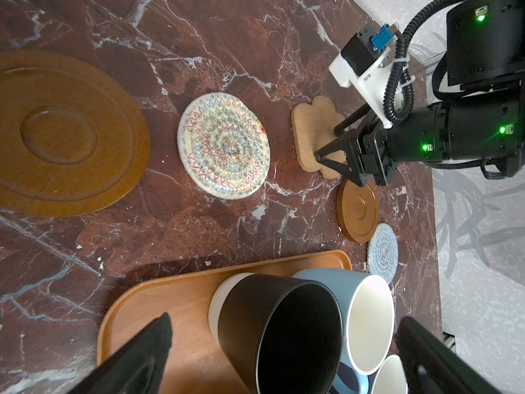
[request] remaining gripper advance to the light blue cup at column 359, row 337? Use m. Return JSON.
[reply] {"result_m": 0.098}
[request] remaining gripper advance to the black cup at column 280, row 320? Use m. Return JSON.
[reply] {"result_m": 0.104}
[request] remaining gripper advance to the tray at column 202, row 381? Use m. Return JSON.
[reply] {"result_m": 0.065}
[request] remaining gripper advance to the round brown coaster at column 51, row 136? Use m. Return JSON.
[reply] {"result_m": 0.106}
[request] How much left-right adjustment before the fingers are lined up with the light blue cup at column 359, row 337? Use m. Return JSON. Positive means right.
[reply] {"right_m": 0.083}
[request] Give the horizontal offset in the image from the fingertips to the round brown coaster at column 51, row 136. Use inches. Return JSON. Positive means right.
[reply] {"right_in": -6.4}
